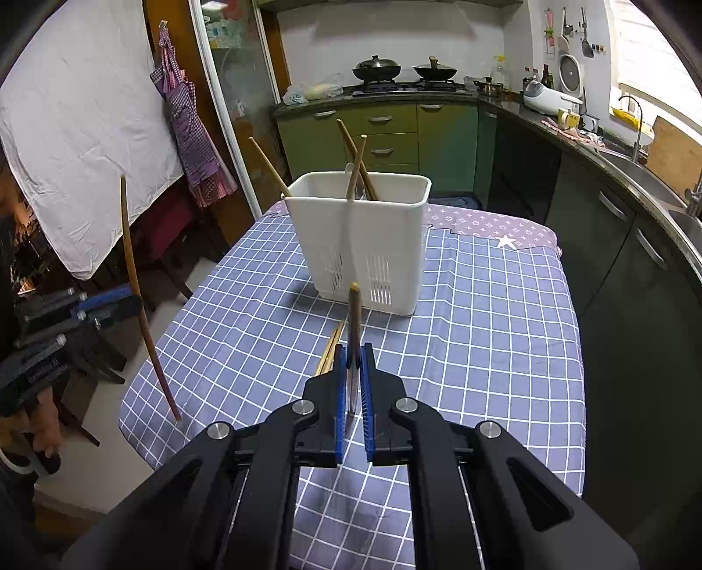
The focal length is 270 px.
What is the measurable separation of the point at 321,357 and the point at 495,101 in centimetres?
167.1

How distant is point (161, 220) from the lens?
3.655ft

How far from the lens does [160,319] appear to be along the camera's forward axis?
141.8 cm

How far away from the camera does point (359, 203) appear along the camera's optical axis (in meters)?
0.228

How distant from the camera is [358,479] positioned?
0.208 m

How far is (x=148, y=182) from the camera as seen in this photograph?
0.869 m

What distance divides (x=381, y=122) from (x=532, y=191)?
3.243 ft

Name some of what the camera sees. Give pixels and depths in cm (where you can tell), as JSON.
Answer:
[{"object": "blue checked tablecloth", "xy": [483, 325], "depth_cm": 30.2}, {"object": "white utensil holder", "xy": [364, 236], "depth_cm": 25.6}, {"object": "brown chopstick", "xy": [354, 307]}, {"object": "purple apron", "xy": [189, 127], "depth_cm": 89.2}]

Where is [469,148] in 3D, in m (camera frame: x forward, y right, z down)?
(1.470, 0.790, -0.924)

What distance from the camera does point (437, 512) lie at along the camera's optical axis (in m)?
0.040

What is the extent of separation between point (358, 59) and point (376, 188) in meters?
1.989

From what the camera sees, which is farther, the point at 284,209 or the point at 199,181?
the point at 199,181

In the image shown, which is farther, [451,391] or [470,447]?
[451,391]

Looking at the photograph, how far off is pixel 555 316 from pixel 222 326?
471mm

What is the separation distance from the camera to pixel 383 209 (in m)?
0.224

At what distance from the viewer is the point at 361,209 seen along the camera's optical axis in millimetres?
233

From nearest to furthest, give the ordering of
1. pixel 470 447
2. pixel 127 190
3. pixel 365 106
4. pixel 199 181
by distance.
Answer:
1. pixel 470 447
2. pixel 127 190
3. pixel 199 181
4. pixel 365 106

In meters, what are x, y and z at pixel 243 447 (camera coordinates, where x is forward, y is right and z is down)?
(0.065, -0.030, 0.046)
